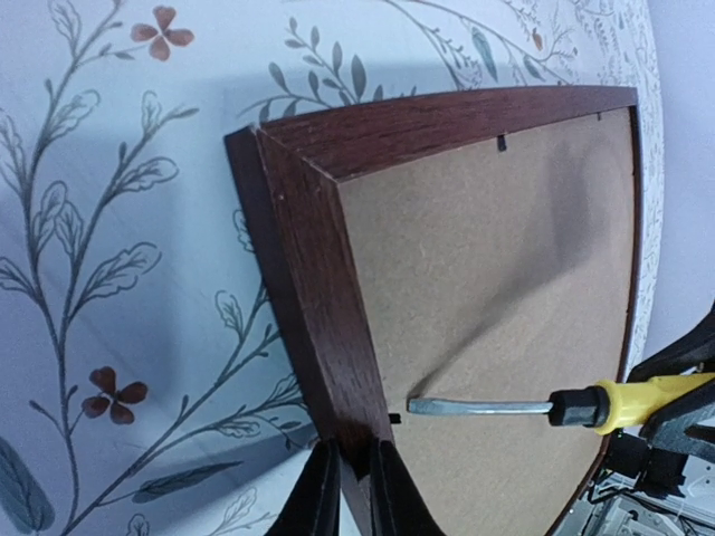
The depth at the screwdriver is 10 cm.
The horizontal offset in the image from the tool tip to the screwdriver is 8 cm right.
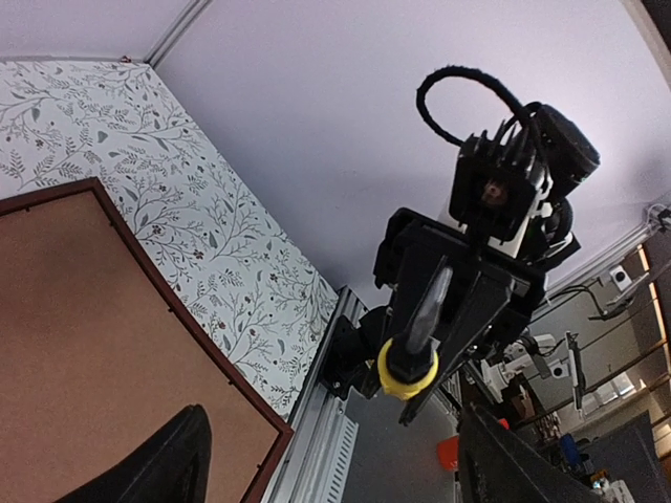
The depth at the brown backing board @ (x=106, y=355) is 30 cm.
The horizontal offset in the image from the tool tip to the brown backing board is 23 cm left.
